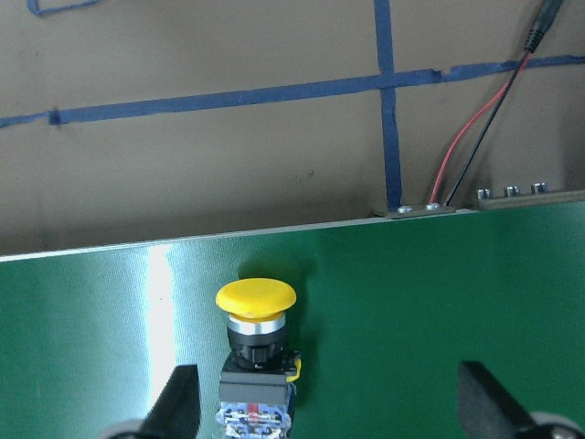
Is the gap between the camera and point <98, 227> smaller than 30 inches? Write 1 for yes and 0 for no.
1
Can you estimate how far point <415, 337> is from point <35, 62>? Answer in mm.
316 millimeters.
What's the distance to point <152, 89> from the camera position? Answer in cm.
29.8 centimeters.
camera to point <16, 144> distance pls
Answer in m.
0.308 meters.
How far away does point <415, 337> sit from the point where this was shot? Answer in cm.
22.7 centimeters.
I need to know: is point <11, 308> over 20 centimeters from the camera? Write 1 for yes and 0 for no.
1
